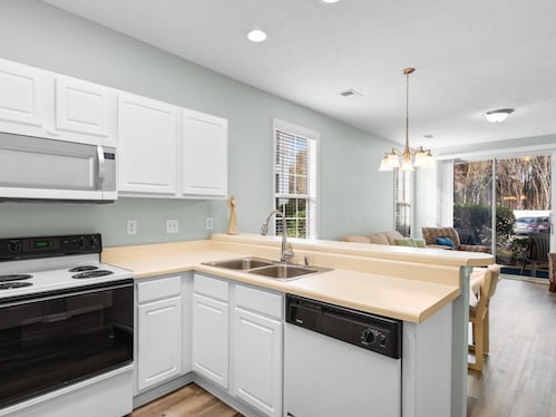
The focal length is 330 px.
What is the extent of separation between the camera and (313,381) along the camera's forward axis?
64.7 inches

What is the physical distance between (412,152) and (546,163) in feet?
7.54

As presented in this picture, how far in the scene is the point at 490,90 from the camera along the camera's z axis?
3.94 metres

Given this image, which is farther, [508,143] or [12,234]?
[508,143]

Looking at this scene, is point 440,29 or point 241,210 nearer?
point 440,29

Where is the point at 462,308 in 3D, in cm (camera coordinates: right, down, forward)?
(96, 52, 179)

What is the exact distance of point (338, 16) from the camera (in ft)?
7.80

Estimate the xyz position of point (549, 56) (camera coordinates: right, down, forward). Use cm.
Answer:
(243, -137, 309)

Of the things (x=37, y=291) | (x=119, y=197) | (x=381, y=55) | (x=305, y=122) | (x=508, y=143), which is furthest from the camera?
(x=508, y=143)

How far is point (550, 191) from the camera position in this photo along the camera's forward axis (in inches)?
249

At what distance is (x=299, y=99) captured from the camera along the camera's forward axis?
4.19m

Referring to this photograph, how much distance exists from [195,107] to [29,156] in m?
1.62

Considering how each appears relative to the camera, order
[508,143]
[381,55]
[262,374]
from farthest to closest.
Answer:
[508,143], [381,55], [262,374]

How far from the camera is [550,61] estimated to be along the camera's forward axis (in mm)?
3204

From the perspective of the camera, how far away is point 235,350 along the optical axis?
6.73 feet

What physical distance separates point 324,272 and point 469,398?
4.59 ft

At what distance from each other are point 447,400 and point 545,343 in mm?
2327

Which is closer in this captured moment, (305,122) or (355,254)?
(355,254)

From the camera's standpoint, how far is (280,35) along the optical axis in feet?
8.61

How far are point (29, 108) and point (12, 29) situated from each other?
71 centimetres

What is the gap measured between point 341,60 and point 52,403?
3.33 meters

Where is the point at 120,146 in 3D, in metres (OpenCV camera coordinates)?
(-1.10, -0.43, 2.21)

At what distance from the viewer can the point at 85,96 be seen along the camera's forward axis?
2.01 m
